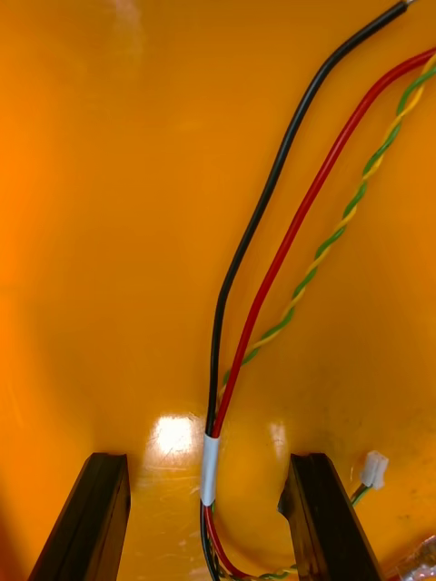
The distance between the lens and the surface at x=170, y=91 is 2.8 in.
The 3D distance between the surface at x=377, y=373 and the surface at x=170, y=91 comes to 3.2 in.
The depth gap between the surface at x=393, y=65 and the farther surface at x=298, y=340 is 0.8 in.
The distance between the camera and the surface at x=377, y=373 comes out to 3.5 in.
